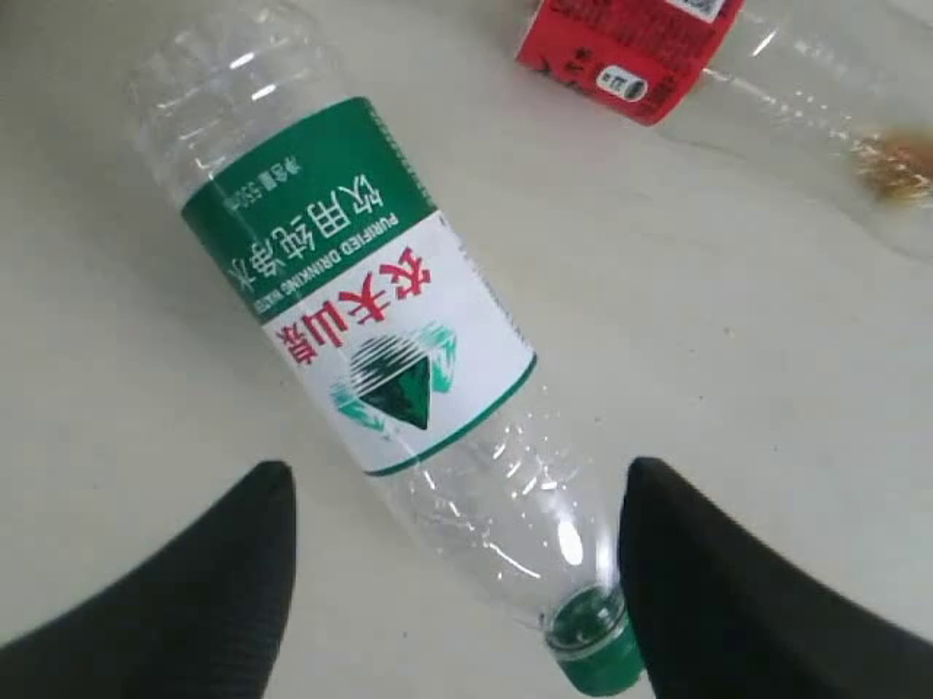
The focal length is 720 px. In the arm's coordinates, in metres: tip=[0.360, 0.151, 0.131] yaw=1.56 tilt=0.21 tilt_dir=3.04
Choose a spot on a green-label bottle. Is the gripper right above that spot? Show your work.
Green-label bottle: pixel (366, 322)
Spot straight below the gripper: (453, 407)
Gap right in the image: about -0.022 m
Gap up in the image: about 0.022 m
Image right, in the arm's axes = (cos(yaw), sin(yaw)) = (cos(1.56), sin(1.56)) = (0.011, 1.000)
Image up, in the arm's axes = (-sin(yaw), cos(yaw)) = (-1.000, 0.011)
Move = gap right * image right + gap up * image up = -0.022 * (0.011, 1.000) + 0.022 * (-1.000, 0.011) = (-0.022, -0.022) m
Goal = tip + move = (0.360, 0.151) + (-0.022, -0.022) = (0.338, 0.129) m
Length of the move = sqrt((-0.022)^2 + (-0.022)^2) = 0.031 m
Lined up (within 0.02 m)? 0.031 >= 0.02, so no
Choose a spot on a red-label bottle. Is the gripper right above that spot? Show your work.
Red-label bottle: pixel (627, 50)
Spot straight below the gripper: (453, 407)
Gap right in the image: about 0.042 m
Gap up in the image: about 0.090 m
Image right, in the arm's axes = (cos(yaw), sin(yaw)) = (cos(1.56), sin(1.56)) = (0.011, 1.000)
Image up, in the arm's axes = (-sin(yaw), cos(yaw)) = (-1.000, 0.011)
Move = gap right * image right + gap up * image up = 0.042 * (0.011, 1.000) + 0.090 * (-1.000, 0.011) = (-0.090, 0.043) m
Goal = tip + move = (0.360, 0.151) + (-0.090, 0.043) = (0.270, 0.194) m
Length of the move = sqrt((-0.090)^2 + 0.043^2) = 0.100 m
Lined up (within 0.02 m)? 0.100 >= 0.02, so no
